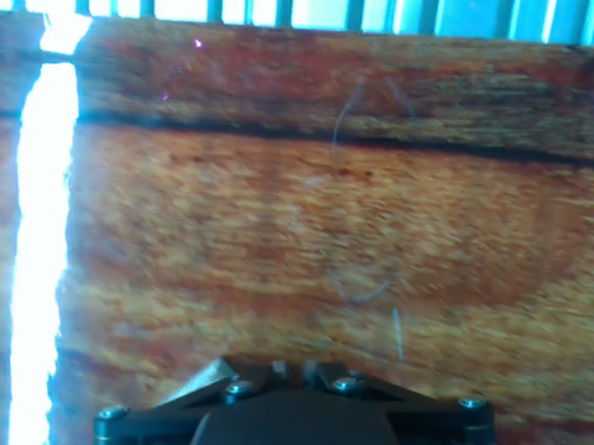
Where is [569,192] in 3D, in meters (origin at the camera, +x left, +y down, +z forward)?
(-0.153, -0.017, 0.314)

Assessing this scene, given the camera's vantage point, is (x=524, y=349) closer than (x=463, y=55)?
No

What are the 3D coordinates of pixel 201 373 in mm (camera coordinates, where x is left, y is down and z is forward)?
(62, 98, 364)

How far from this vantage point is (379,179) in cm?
32.8

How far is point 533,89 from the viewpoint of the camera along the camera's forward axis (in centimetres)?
30.4

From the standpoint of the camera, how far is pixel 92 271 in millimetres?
366

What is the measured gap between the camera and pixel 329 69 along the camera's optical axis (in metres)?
0.317

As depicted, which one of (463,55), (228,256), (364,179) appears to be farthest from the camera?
(228,256)

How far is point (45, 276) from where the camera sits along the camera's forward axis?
0.372m

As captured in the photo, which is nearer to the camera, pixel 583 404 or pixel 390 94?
pixel 390 94

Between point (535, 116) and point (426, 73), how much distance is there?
64 millimetres

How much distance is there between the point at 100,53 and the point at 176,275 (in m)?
0.142

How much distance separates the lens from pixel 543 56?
0.985 feet

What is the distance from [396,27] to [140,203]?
0.186 meters

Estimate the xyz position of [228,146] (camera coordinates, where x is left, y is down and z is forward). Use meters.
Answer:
(0.041, -0.046, 0.336)

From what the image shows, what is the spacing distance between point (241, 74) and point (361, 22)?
0.074 metres

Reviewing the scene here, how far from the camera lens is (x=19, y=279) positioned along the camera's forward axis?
37.5 cm

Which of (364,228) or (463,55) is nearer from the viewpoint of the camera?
(463,55)

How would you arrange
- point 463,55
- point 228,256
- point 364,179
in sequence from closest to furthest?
point 463,55 → point 364,179 → point 228,256

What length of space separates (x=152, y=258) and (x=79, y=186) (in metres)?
0.065

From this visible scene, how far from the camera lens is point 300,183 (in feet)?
1.098

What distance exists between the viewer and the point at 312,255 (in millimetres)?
344

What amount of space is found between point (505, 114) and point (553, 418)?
0.189m
